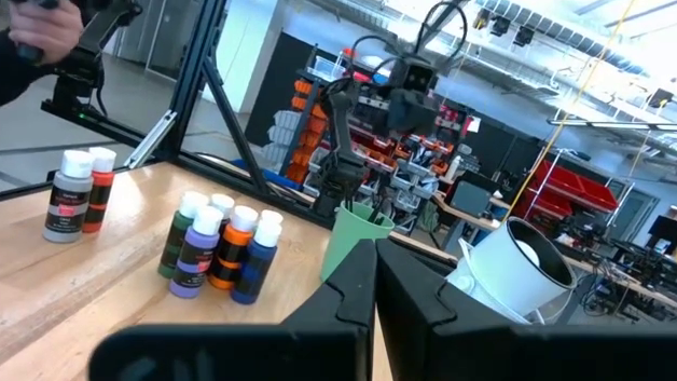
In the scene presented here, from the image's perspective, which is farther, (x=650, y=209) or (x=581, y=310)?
(x=650, y=209)

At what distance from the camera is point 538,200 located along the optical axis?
3708mm

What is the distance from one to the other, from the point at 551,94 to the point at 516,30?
1061mm

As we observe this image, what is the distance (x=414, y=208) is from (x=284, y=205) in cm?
168.5

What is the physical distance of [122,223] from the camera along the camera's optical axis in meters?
0.46

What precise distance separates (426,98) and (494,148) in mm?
4488

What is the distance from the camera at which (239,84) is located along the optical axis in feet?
15.45

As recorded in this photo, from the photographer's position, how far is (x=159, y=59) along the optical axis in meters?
4.85

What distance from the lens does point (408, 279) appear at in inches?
3.01

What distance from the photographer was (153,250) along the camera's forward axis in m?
0.43

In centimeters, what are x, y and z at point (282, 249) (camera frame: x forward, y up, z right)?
(58.0, -9.8, -9.2)

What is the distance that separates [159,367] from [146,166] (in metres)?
0.74

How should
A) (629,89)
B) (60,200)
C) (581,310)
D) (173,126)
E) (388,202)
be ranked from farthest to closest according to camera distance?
(629,89), (581,310), (388,202), (173,126), (60,200)

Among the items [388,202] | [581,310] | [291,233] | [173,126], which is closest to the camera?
[291,233]

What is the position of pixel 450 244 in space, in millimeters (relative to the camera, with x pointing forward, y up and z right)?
(2645, -408, 844)

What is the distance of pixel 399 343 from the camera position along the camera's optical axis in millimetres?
78

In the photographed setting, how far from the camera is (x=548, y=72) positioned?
4.18 meters

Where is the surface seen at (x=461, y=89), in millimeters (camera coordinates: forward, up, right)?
(4691, 1355, 1654)

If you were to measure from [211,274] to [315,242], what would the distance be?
0.878ft

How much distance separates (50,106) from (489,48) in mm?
4384

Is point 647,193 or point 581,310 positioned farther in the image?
point 647,193

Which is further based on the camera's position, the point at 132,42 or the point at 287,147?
the point at 132,42

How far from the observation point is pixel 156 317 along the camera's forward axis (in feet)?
1.10
